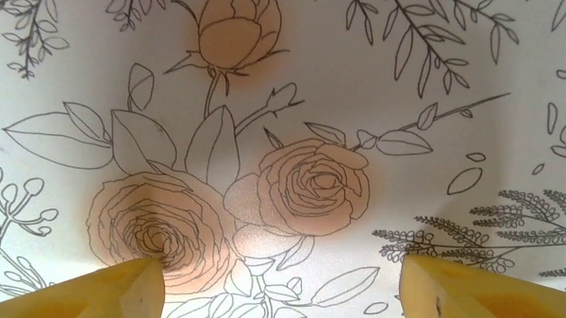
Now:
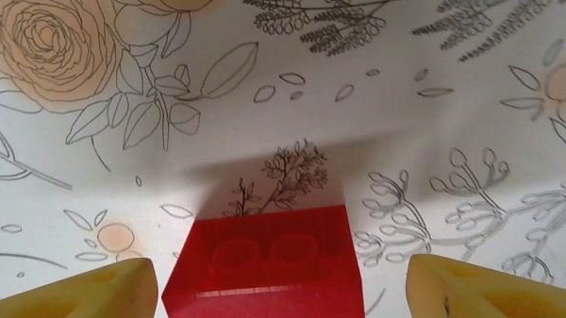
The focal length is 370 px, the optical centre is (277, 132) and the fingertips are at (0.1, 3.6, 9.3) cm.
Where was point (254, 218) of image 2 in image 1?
out of view
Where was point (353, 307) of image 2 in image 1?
out of view
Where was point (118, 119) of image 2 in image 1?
[219, 313]
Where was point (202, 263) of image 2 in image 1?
out of view
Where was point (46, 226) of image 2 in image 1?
out of view
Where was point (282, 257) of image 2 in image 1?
out of view
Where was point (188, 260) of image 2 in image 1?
out of view
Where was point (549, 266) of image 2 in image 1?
out of view
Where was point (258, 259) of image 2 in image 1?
out of view
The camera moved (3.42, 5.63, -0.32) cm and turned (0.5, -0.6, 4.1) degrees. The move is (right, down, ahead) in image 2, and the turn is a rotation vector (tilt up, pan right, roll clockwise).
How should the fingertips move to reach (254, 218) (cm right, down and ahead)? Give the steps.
Same point in image 1: out of view, so can't triangulate
Depth ~ 11.3 cm
Right of the camera = (x - centre x) * depth / focal length = (254 - 277) * 11.3 / 370 = -0.7 cm
Down from the camera = (y - centre y) * depth / focal length = (218 - 132) * 11.3 / 370 = 2.6 cm
Offset = (right, down, depth) - fingertips = (-0.7, 2.6, 11.3) - (0.1, 3.6, 9.3) = (-0.8, -1.0, 2.0) cm
If I closed now, would that point be between the fingertips? no
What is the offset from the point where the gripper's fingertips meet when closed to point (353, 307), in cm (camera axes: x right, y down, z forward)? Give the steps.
Same point in image 1: out of view, so can't triangulate
Depth ~ 8.8 cm
Right of the camera = (x - centre x) * depth / focal length = (353 - 277) * 8.8 / 370 = 1.8 cm
Down from the camera = (y - centre y) * depth / focal length = (307 - 132) * 8.8 / 370 = 4.2 cm
Offset = (right, down, depth) - fingertips = (1.8, 4.2, 8.8) - (0.1, 3.6, 9.3) = (1.7, 0.6, -0.5) cm
If I closed now, would that point be between the fingertips? yes
